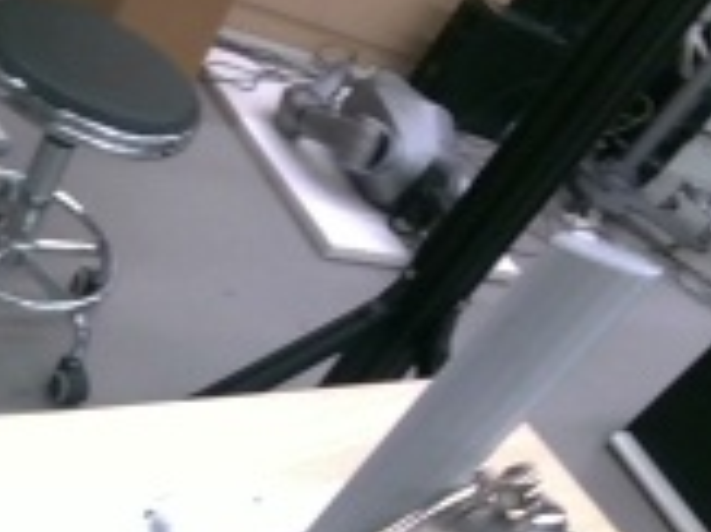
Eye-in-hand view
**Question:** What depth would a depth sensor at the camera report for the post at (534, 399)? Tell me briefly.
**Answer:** Roughly 0.7 ft.

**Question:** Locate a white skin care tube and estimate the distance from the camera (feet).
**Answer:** I don't see the white skin care tube anywhere in the frame.

